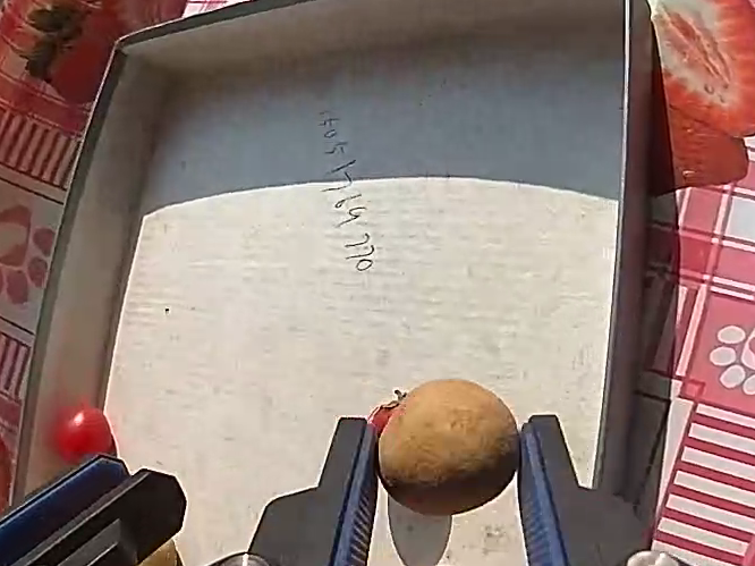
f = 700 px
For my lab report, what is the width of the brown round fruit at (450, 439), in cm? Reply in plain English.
It measures about 2.3 cm.
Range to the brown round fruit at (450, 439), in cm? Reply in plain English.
About 11.2 cm from the camera.
